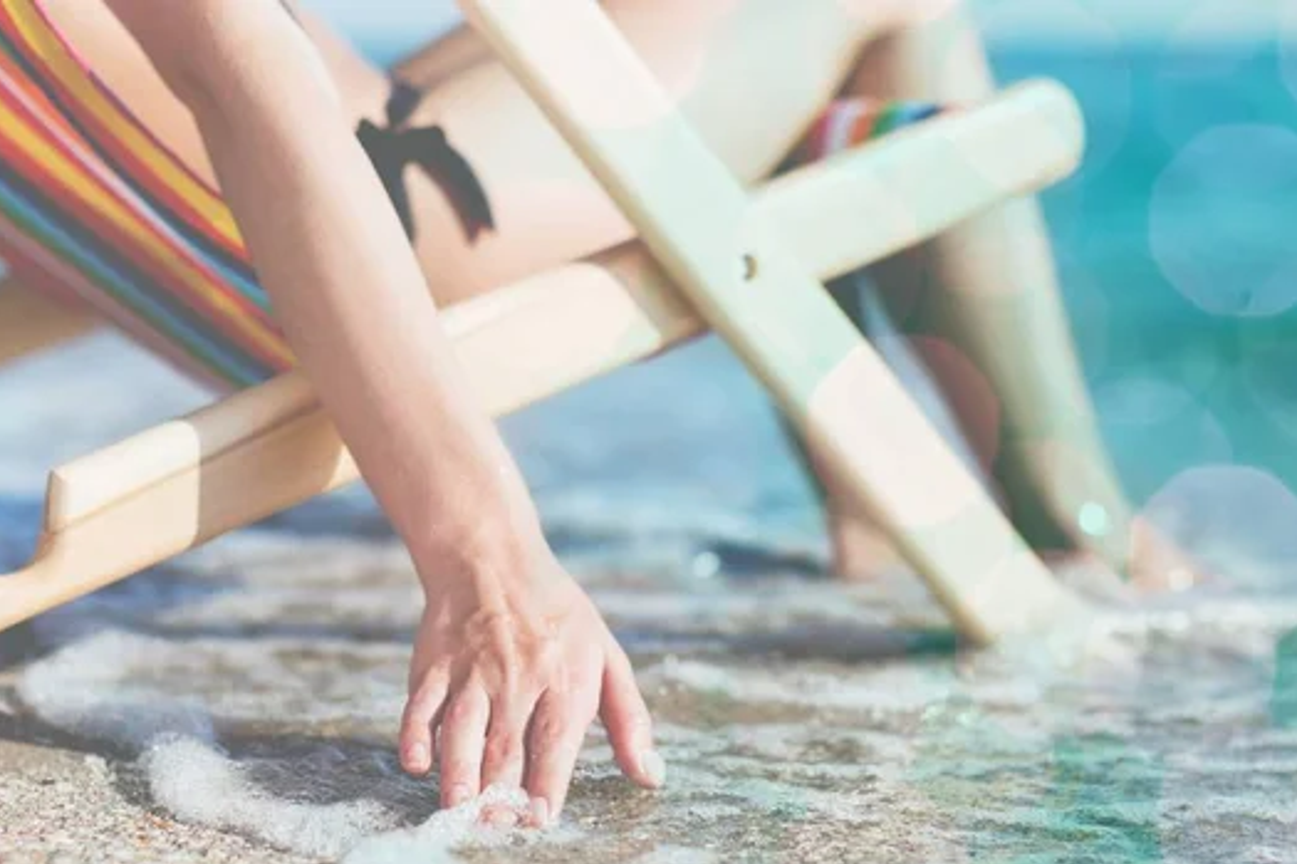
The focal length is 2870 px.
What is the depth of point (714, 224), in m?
1.676
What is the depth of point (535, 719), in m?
1.416
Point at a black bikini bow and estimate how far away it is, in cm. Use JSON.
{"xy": [426, 157], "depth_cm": 169.6}
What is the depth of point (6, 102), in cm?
157.2
